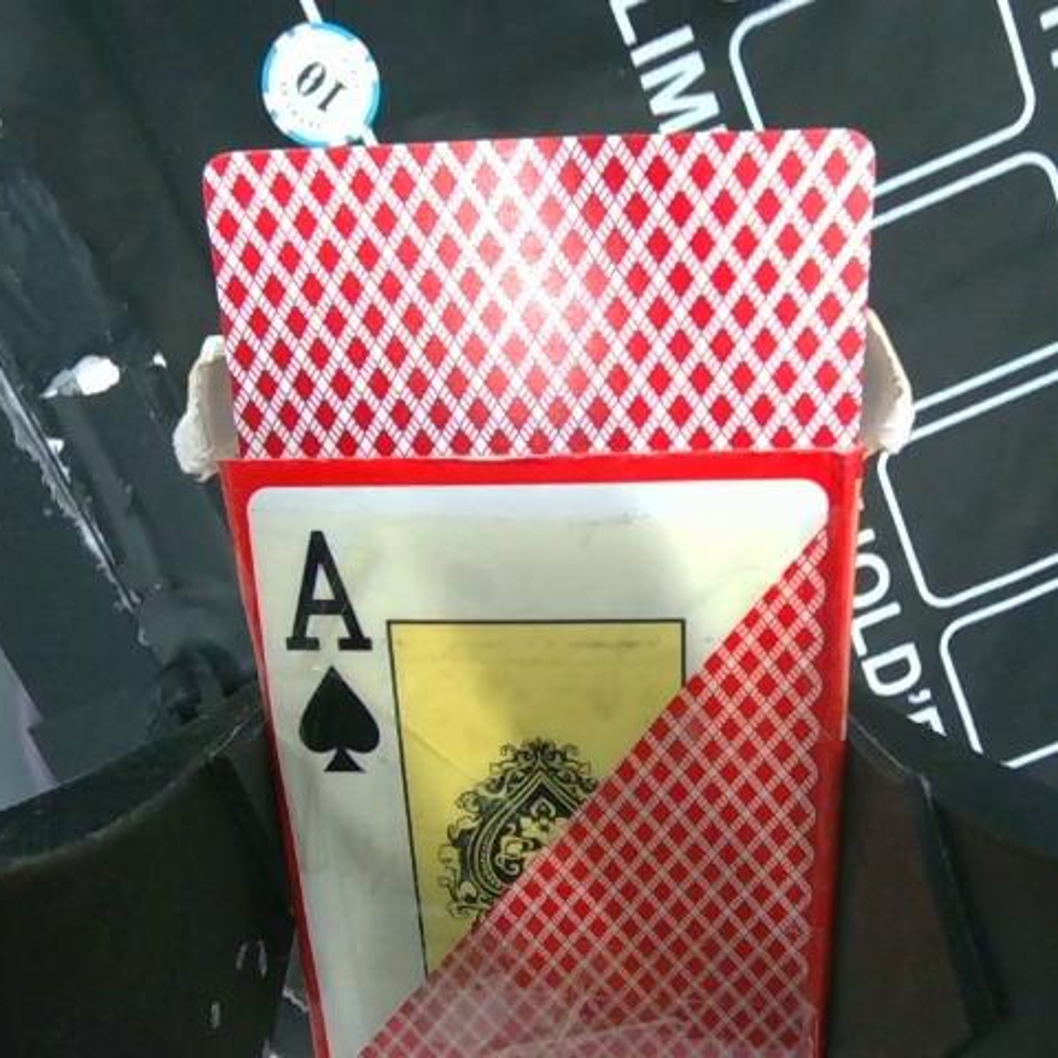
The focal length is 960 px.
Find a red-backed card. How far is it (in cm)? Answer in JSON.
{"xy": [565, 836], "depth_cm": 10.4}
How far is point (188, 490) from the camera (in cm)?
36.1
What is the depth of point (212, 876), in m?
0.069
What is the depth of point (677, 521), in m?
0.094
